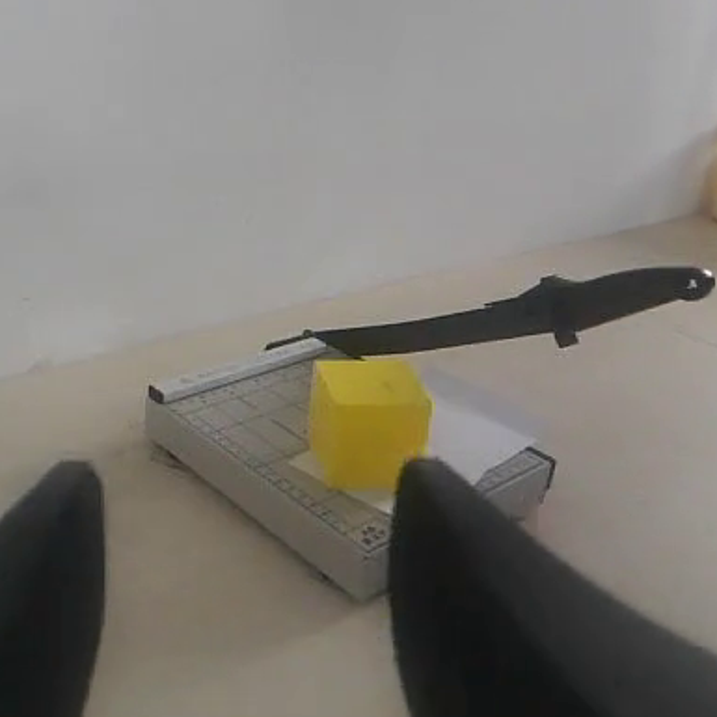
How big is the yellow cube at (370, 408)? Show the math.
Real span ≈ 8.0 cm
Edges: (370, 362), (370, 488)
Apparent span = 488 − 362 = 126 px
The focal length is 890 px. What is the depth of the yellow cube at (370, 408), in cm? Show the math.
Depth = focal length × real span / apparent span = 890 × 8.0 / 126 = 56.5 cm
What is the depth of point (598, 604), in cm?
8.7
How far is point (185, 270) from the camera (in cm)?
81.5
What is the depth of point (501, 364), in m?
0.828
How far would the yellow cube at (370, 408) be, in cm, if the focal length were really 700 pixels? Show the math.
Depth = focal length × real span / apparent span = 700 × 8.0 / 126 = 44.4 cm
